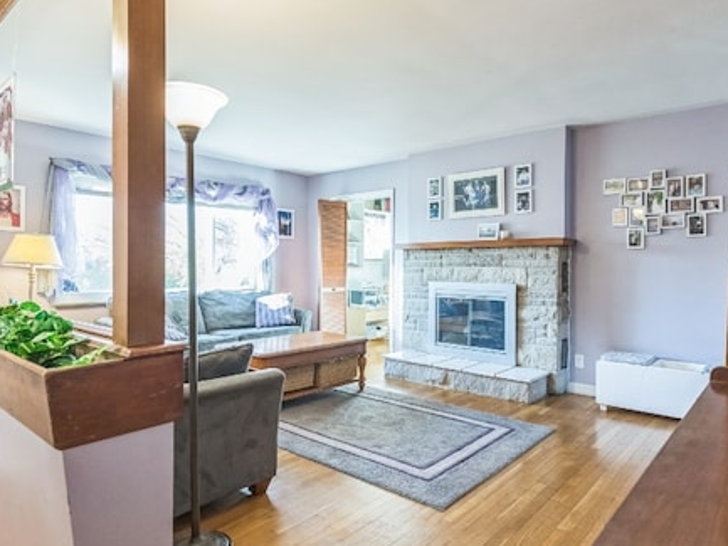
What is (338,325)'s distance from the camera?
22.8 ft

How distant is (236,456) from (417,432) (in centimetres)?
149

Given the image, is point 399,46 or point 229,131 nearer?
point 399,46

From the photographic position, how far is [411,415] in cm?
391

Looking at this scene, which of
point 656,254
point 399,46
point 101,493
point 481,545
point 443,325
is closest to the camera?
point 101,493

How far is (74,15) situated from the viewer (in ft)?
7.99

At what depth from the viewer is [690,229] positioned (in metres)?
4.03

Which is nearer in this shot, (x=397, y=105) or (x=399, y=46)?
(x=399, y=46)

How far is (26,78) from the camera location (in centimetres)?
330

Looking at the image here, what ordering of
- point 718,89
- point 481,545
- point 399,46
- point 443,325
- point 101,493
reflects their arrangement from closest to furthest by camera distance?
point 101,493
point 481,545
point 399,46
point 718,89
point 443,325

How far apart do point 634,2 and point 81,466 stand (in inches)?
115

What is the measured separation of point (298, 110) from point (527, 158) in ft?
7.53

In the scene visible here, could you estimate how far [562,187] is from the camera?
14.9 ft

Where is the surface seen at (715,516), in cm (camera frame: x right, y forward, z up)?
(63, 88, -44)

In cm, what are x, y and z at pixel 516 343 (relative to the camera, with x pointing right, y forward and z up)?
(152, 481, -70)

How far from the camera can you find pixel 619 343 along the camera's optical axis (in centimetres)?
444

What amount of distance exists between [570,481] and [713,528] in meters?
2.22

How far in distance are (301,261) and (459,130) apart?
10.5ft

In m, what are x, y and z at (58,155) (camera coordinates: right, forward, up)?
(-2.93, 4.54, 1.13)

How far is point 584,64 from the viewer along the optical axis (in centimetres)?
309

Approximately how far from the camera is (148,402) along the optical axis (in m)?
1.14

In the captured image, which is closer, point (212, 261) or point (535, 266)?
point (535, 266)

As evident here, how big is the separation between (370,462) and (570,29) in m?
2.77
